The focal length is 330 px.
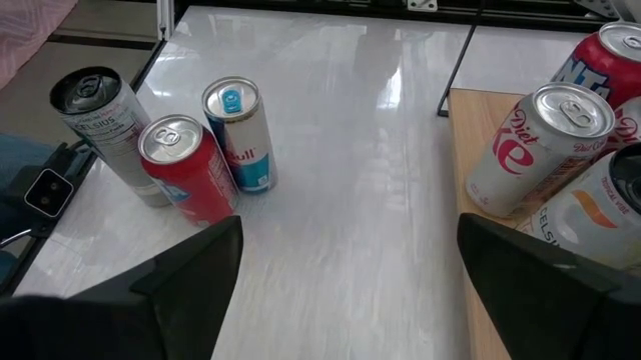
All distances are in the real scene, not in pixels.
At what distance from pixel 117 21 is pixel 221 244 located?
88.30 inches

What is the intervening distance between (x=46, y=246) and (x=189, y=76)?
0.954 ft

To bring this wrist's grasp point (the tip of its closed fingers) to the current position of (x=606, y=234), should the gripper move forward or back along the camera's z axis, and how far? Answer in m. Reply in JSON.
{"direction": "forward", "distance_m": 0.058}

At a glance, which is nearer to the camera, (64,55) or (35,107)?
(35,107)

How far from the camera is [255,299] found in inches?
12.66

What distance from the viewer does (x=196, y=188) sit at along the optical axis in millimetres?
285

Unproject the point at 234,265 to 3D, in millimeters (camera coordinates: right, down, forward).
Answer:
(-26, 26, 98)

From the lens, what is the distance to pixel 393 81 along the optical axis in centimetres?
48.9

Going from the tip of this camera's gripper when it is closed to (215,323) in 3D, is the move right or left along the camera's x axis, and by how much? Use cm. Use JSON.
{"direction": "left", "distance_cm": 3.8}

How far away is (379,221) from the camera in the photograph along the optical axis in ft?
1.20

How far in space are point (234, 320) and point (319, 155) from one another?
213mm

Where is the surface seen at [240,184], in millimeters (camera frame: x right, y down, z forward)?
(-86, 5, 358)

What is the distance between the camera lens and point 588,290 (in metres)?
0.06

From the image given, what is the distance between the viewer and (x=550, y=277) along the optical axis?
0.07 meters

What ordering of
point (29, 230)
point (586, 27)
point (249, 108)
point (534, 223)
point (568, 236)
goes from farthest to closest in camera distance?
point (586, 27), point (29, 230), point (249, 108), point (534, 223), point (568, 236)

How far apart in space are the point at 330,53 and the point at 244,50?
139 millimetres

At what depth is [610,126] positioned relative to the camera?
0.22 metres

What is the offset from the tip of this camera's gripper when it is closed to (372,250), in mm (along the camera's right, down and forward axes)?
(46, 57, 240)

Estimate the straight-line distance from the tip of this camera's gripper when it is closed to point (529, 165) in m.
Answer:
0.20

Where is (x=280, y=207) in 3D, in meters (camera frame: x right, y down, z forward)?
(-0.045, 0.032, 0.376)

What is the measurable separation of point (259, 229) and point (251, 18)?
0.41m

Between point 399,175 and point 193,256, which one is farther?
point 399,175

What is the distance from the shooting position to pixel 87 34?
1.76m

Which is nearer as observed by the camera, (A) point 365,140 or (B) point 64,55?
(A) point 365,140

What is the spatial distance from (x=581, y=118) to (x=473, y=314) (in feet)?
0.57

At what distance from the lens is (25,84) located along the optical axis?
5.117 ft

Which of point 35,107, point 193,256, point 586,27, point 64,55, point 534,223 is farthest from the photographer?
point 64,55
